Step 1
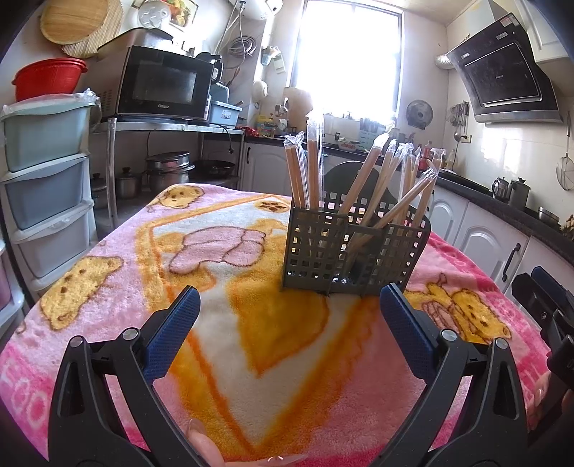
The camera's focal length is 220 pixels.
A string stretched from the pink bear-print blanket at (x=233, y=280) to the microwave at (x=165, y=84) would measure 764 millimeters.
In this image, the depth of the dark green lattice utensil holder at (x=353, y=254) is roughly 250 millimeters.
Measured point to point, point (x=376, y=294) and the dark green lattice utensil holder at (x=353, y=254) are 78 millimeters apart.
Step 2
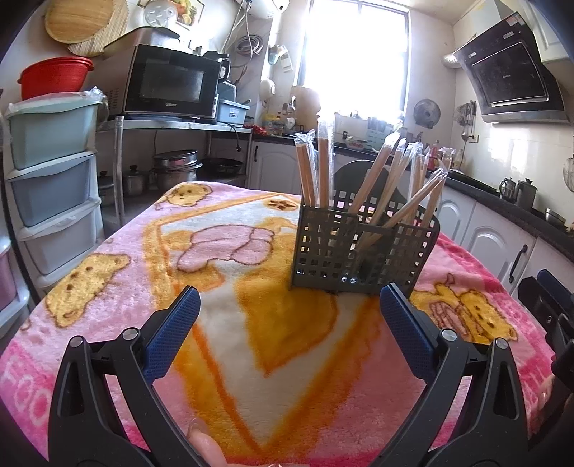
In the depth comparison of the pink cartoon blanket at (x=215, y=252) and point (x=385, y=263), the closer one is point (x=385, y=263).
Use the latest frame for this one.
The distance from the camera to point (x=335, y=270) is 257 millimeters.
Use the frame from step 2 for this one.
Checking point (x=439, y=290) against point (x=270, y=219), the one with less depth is point (x=439, y=290).
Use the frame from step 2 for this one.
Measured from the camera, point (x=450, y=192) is 893 millimeters away.
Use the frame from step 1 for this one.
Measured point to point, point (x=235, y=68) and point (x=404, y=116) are 1614 millimeters apart.
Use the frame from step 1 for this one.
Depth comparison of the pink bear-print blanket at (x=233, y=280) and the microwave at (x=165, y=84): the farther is the microwave.
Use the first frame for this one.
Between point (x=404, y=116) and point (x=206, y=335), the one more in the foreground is point (x=206, y=335).
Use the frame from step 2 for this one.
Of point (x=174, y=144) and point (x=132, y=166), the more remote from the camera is point (x=174, y=144).
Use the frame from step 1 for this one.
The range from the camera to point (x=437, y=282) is 312 millimeters.
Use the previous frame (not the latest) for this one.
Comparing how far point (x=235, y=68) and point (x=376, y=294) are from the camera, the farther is point (x=235, y=68).
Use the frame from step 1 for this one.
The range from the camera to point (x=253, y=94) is 1687 millimeters.
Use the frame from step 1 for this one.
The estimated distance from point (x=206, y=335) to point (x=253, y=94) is 1999 millimeters.
